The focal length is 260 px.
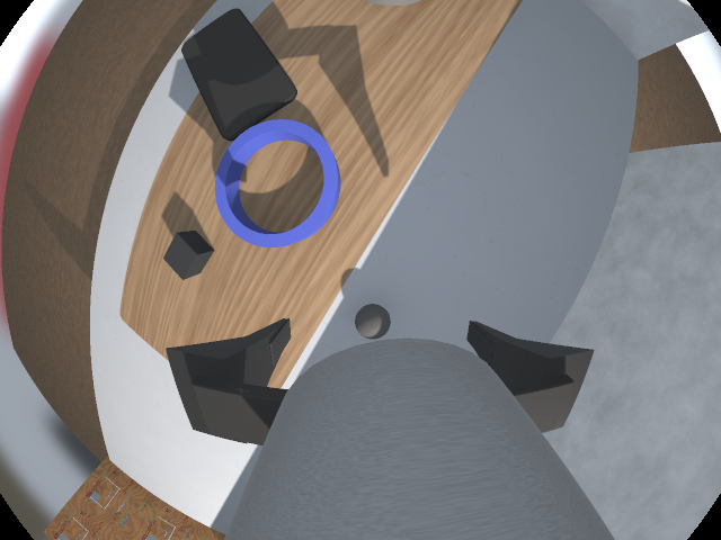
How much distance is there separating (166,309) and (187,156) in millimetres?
153

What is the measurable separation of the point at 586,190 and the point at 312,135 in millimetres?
266

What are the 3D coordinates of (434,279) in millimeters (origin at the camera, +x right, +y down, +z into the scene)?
(60, 8, 210)

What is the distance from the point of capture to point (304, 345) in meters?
0.222

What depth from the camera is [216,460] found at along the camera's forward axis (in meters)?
0.263

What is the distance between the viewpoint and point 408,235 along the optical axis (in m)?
0.204

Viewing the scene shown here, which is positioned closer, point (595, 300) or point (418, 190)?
point (418, 190)

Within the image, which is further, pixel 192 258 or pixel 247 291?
pixel 247 291

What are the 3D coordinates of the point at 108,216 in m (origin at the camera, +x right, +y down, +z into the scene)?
(-0.288, -0.061, 0.199)

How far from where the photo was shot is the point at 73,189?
3.359 ft

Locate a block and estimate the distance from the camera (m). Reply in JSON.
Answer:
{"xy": [188, 253], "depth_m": 0.179}

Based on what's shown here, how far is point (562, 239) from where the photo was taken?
0.663 feet

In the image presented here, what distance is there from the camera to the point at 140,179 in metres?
0.193

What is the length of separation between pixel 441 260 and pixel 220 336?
0.697ft

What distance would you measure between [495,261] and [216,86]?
0.291 metres

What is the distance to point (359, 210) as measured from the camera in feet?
0.656

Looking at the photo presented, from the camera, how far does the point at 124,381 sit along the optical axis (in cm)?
24.3

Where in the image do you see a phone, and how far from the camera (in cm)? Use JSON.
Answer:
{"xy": [237, 74], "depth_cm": 16.8}

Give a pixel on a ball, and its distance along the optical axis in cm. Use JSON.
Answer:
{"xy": [372, 321], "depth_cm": 18.9}
